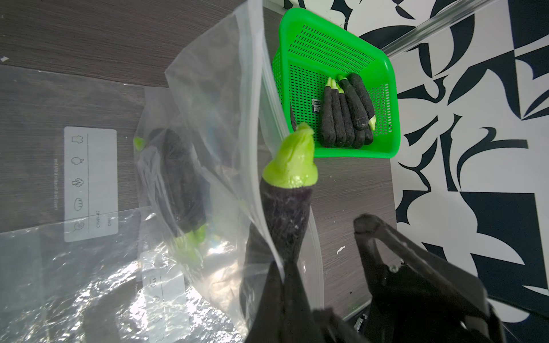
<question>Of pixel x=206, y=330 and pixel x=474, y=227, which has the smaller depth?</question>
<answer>pixel x=206, y=330</answer>
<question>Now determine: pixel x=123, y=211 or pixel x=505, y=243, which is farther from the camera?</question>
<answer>pixel x=505, y=243</answer>
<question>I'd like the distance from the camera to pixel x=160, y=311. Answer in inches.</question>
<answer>around 11.2 in</answer>
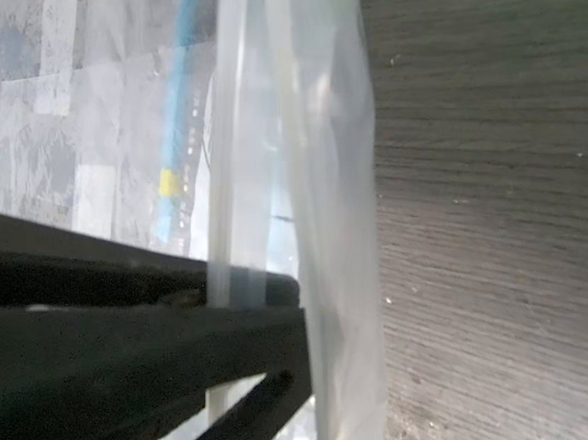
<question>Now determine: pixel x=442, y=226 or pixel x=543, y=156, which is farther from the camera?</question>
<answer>pixel x=442, y=226</answer>
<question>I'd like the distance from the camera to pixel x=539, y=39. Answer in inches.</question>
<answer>around 5.5 in</answer>
